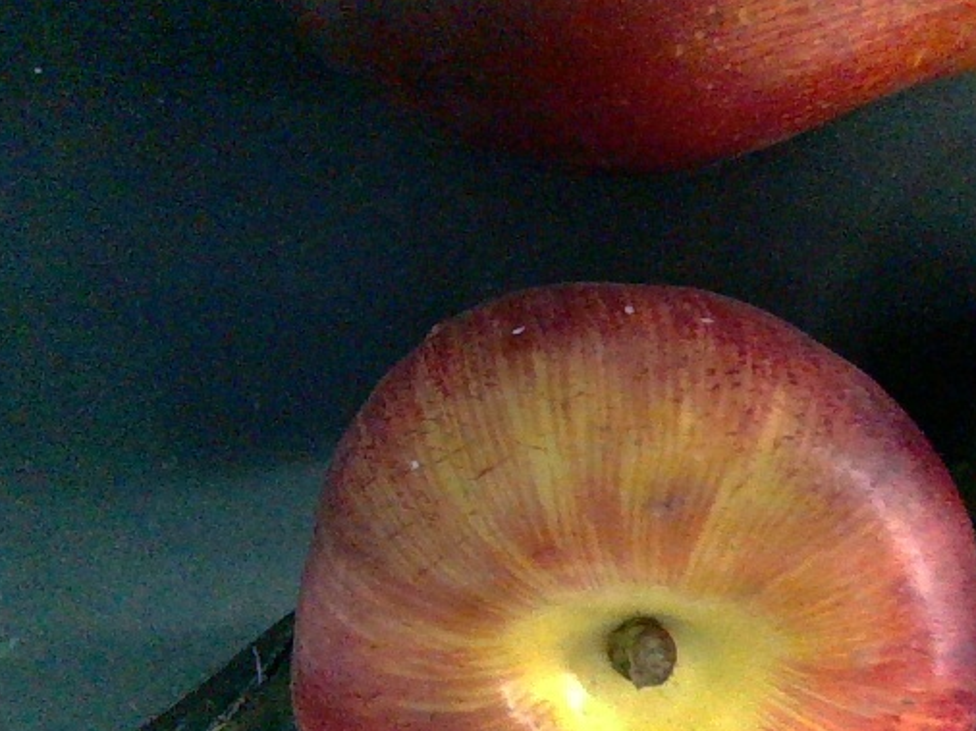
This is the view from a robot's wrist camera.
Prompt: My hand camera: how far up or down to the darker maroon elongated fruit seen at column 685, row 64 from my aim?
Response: Up 6.7 cm

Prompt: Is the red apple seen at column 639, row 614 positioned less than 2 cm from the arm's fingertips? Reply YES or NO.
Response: NO

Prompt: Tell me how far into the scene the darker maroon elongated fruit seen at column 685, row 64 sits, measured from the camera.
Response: 6.9 cm

